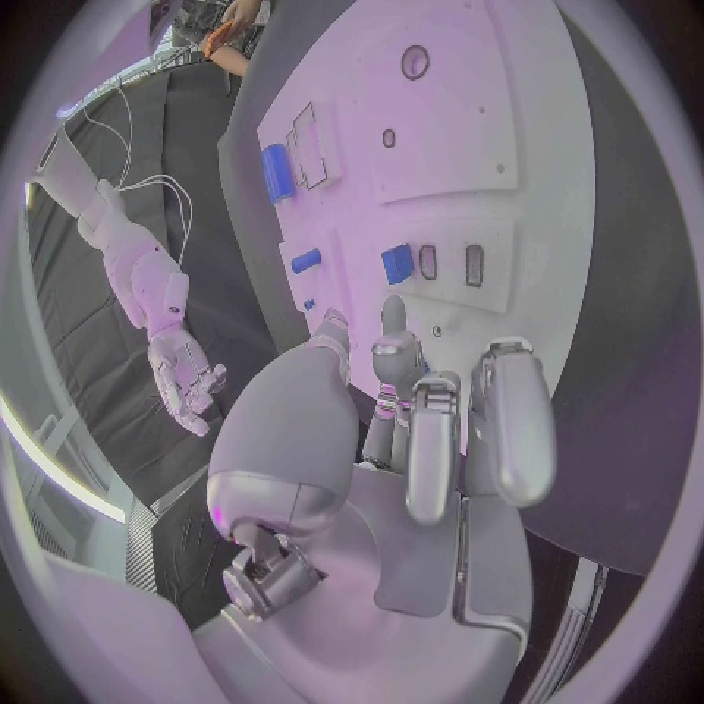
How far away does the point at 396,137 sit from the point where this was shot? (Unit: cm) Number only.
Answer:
11.2
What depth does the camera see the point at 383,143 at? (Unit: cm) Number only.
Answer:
12.1
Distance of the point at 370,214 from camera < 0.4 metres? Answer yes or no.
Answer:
yes
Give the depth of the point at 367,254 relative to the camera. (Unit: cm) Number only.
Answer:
19.7
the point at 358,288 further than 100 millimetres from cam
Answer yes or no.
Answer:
yes
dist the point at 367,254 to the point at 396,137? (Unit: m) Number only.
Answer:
0.098
